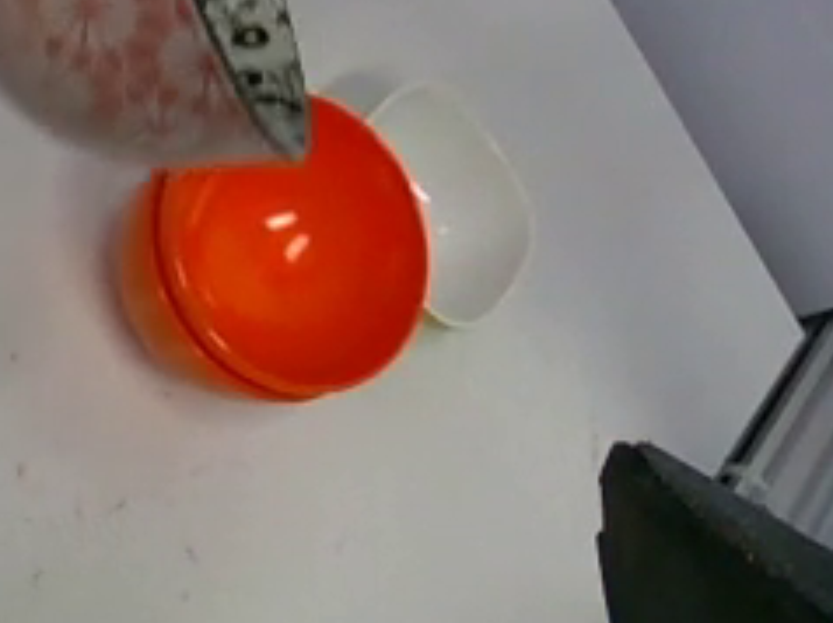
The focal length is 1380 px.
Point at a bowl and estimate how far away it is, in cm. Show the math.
Pixel: (477, 204)
Opposite edges: (425, 84), (494, 308)
Apparent span = √((494 - 425)² + (308 - 84)²) = 234 px
Real span ≈ 11.0 cm
Depth = focal length × real span / apparent span = 1380 × 11.0 / 234 = 64.9 cm
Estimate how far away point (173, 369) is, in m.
0.549
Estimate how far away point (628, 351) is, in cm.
73.9
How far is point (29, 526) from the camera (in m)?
0.492
